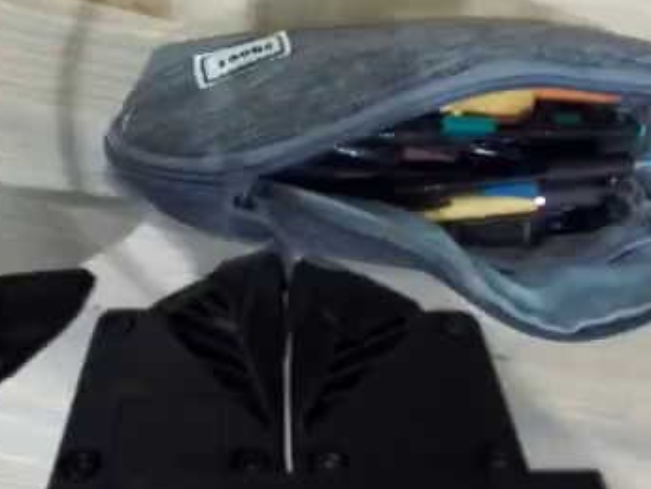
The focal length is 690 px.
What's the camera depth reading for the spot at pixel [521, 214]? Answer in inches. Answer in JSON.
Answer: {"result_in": 12}
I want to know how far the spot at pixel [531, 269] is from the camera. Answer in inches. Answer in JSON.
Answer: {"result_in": 11}
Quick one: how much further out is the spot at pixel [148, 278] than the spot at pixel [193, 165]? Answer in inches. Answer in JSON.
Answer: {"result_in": 4}
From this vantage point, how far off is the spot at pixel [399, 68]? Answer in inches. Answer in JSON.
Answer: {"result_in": 9}
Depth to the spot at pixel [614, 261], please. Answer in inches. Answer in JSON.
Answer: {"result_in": 11}
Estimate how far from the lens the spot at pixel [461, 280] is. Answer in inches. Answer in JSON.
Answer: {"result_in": 10}
